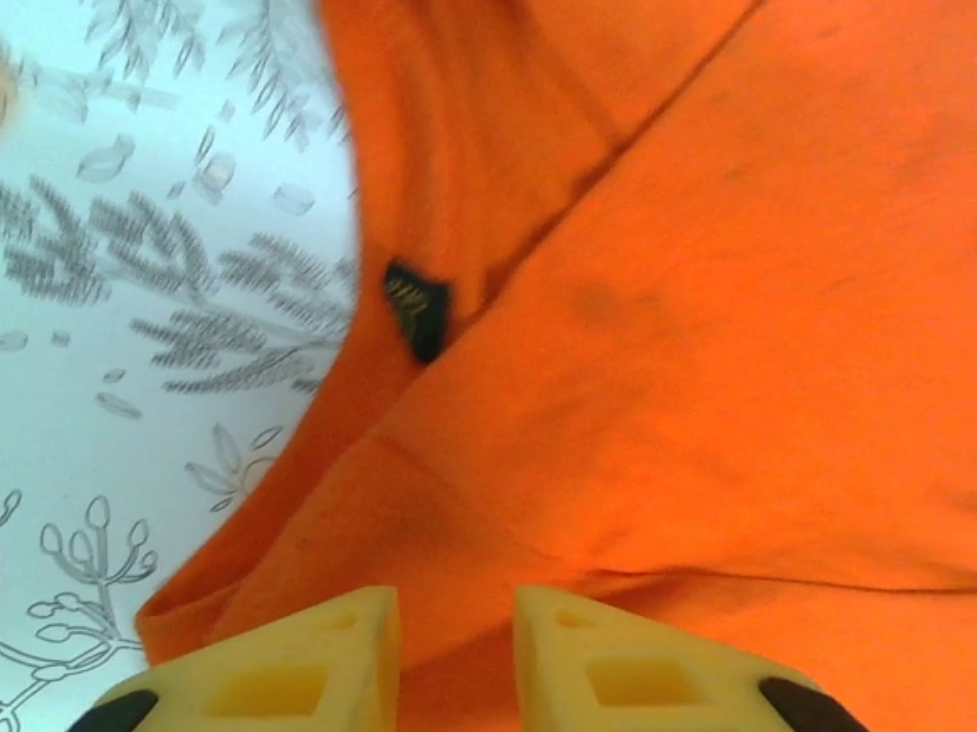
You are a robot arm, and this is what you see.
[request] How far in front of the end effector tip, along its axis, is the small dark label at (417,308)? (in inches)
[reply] That'd be 2.2 in.
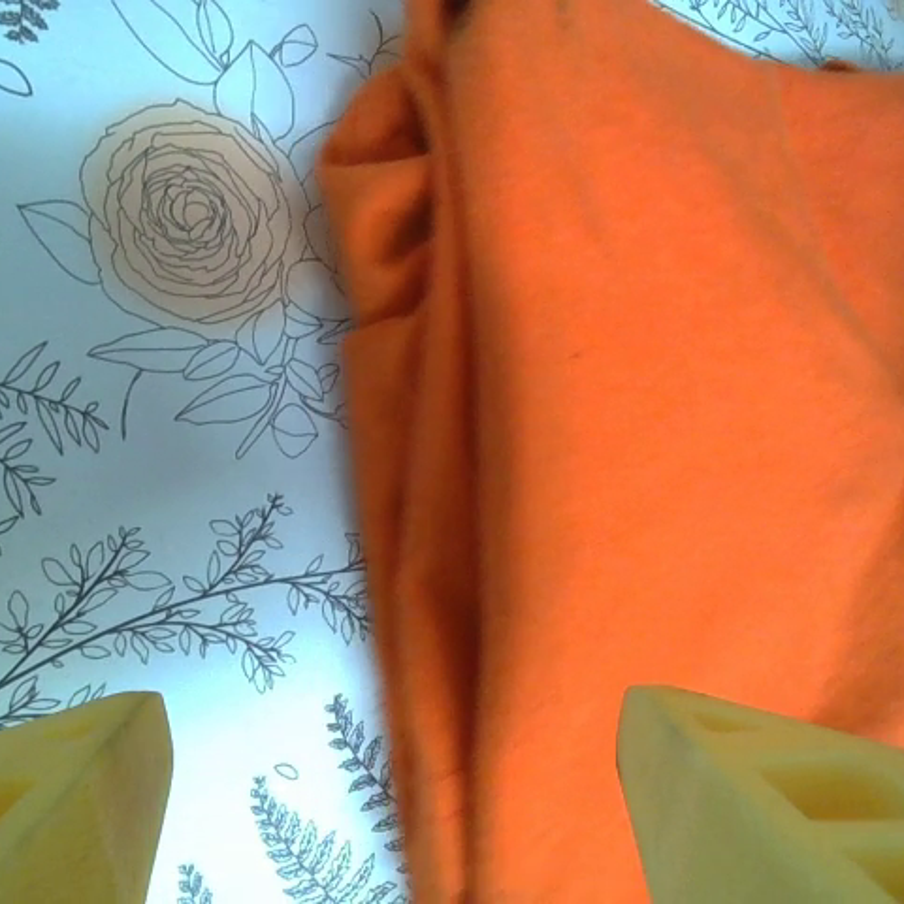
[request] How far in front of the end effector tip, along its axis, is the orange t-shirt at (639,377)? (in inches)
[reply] That'd be 2.5 in.
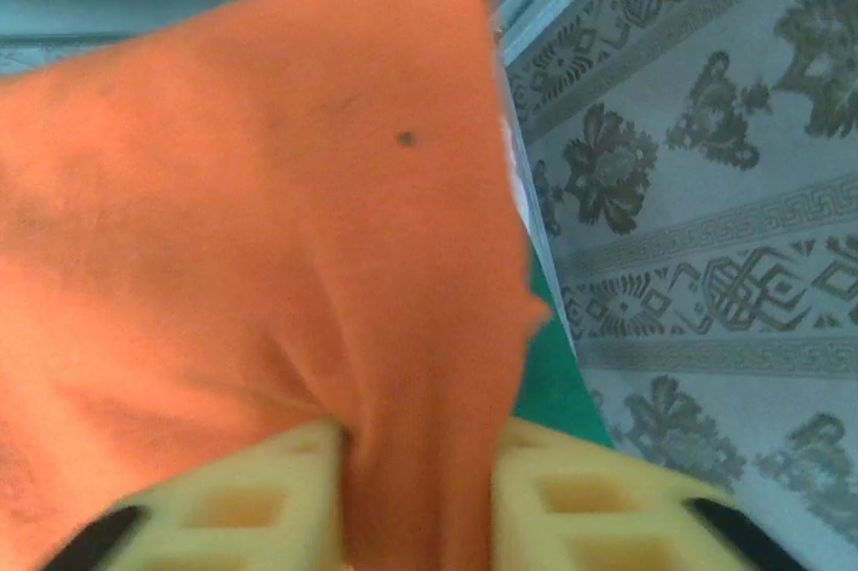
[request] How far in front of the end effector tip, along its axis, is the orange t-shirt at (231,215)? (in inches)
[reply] That'd be 1.2 in.
